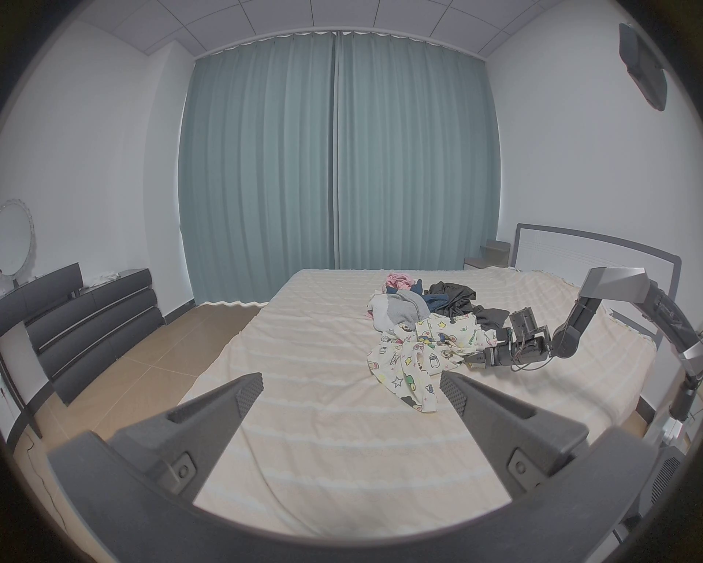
(1) Is the surface at (520, 221) less than 3.3 feet out from the lens? True or false?
Solution: false
(2) Order the surface at (207, 289) and the surface at (331, 352) by distance to the camera: which is closest? Use a full sentence.
Solution: In the comparison between the surface at (207, 289) and the surface at (331, 352), the closer to the camera is the surface at (331, 352).
(3) depth of the surface at (214, 310)
Use feet. Use a full sentence.
Solution: Seen from the camera, the surface at (214, 310) lies at a depth of 5.6 feet.
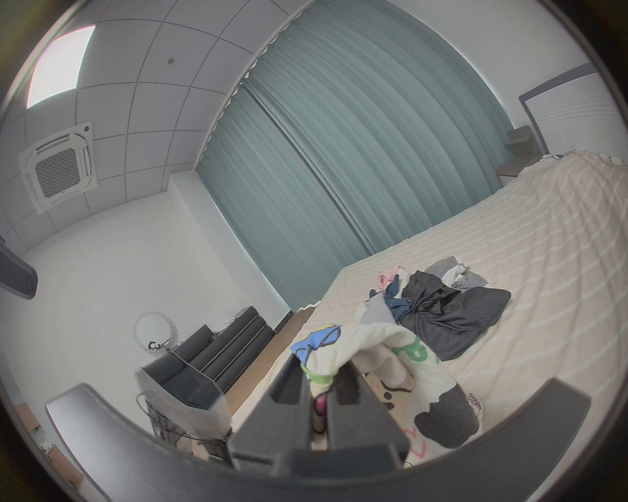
(4) Is the surface at (252, 340) less than 10 feet out from the lens? True or false?
Solution: true
(5) Order the surface at (364, 116) and the surface at (215, 316) by distance to the camera: which is closest? Use a full sentence.
Solution: In the comparison between the surface at (364, 116) and the surface at (215, 316), the closer to the camera is the surface at (364, 116).
(6) depth of the surface at (356, 186)
Use feet. Use a full sentence.
Solution: Seen from the camera, the surface at (356, 186) lies at a depth of 4.7 feet.
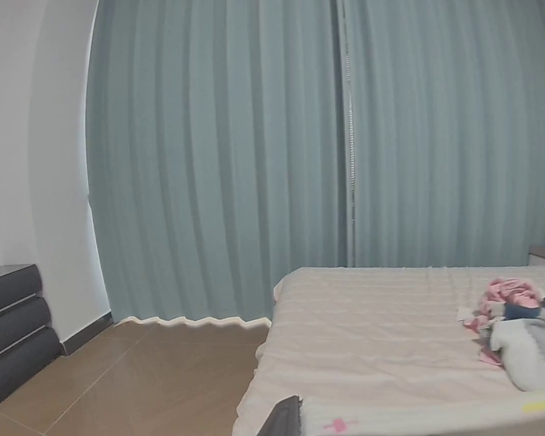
(7) Is the surface at (235, 333) less than 10 feet out from the lens? True or false?
Solution: true
(8) Order the surface at (430, 268) and the surface at (462, 222) by distance to the camera: which is closest? Use a full sentence.
Solution: In the comparison between the surface at (430, 268) and the surface at (462, 222), the closer to the camera is the surface at (430, 268).
(9) depth of the surface at (108, 74)
Use feet. Use a full sentence.
Solution: Seen from the camera, the surface at (108, 74) lies at a depth of 4.9 feet.
